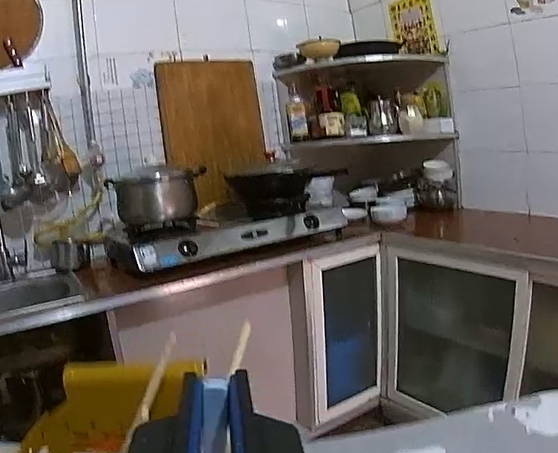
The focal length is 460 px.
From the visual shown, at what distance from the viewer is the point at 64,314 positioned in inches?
37.37

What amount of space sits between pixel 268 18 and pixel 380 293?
4.170 feet

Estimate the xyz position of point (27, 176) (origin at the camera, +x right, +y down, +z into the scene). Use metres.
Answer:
(-0.818, -0.178, 1.335)

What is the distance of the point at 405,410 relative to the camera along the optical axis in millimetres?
1520

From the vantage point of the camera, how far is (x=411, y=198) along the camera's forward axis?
6.134 ft

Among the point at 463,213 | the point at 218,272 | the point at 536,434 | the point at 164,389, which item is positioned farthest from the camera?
the point at 463,213

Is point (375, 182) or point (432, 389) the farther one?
point (375, 182)

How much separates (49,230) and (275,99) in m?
1.088

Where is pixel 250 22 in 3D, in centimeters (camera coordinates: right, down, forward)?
(-10.0, -88.8, 184.9)

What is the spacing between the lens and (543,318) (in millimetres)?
1064

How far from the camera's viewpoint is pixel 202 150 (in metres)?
1.737

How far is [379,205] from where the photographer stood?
5.635 ft

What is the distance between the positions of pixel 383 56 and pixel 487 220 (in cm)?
74.1

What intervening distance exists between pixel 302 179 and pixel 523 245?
2.380 feet

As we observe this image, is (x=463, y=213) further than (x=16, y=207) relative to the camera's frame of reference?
Yes

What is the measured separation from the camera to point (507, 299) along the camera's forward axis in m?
1.139

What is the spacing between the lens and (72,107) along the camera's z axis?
4.795 ft

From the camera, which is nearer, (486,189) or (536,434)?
(536,434)

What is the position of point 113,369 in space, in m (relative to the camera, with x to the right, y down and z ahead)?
(-0.117, 0.102, 0.299)

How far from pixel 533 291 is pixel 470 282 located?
0.693ft

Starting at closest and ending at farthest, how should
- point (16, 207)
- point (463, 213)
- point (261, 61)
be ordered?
point (16, 207)
point (463, 213)
point (261, 61)

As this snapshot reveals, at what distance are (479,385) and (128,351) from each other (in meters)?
1.044

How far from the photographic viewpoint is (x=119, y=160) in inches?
61.95
